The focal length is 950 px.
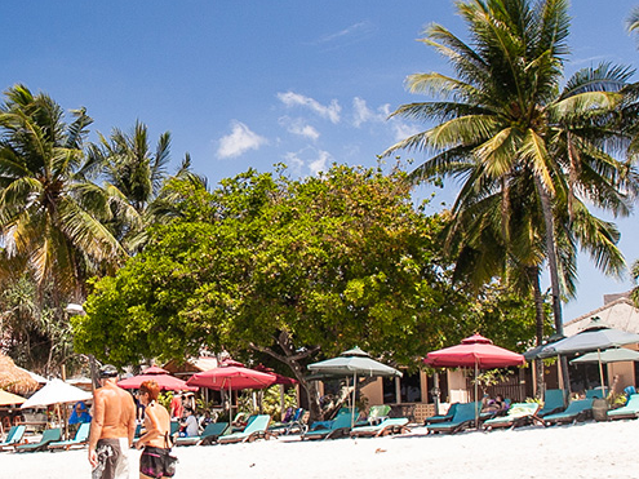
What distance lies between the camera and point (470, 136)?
75.9ft

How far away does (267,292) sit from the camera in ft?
78.7

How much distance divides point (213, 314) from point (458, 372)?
1766 centimetres

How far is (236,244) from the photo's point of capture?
962 inches

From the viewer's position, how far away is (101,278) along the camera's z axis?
27.5 m

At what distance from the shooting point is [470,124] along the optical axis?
23.0 meters

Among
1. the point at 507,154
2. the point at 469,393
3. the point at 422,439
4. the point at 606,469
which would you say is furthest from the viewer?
the point at 469,393

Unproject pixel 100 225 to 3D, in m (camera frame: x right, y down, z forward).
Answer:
(-6.38, -0.42, 27.11)

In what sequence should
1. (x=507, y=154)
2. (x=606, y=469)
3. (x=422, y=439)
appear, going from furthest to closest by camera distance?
(x=507, y=154)
(x=422, y=439)
(x=606, y=469)

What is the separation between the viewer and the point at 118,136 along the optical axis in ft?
110

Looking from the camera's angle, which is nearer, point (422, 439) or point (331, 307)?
point (422, 439)

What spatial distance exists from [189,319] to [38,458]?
5975 mm

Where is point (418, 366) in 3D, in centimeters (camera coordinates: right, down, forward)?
(265, 349, 2673)

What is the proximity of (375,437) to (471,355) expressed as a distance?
2716 millimetres

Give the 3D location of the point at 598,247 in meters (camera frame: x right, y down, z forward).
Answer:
(6.66, 0.22, 24.67)

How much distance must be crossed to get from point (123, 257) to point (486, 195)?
414 inches

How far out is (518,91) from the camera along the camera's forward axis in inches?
921

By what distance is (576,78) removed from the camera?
2407 centimetres

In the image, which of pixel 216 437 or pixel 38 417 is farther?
pixel 38 417

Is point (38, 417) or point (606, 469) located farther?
point (38, 417)

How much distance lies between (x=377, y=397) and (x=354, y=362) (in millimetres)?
17490

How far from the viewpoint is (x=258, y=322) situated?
23.6 meters

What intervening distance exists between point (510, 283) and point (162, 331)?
9.89 m
